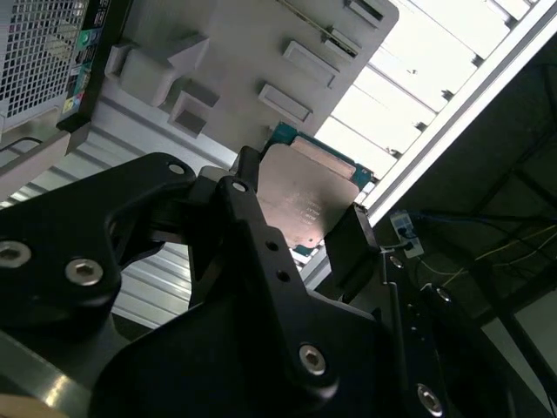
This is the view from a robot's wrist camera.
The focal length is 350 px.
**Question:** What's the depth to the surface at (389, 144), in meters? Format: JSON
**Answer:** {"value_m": 0.390}

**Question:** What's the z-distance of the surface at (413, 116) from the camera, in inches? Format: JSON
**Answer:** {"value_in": 14.7}

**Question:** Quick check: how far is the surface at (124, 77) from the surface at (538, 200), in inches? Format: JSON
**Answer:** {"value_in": 61.1}

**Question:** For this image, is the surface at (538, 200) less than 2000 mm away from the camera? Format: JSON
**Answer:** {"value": true}

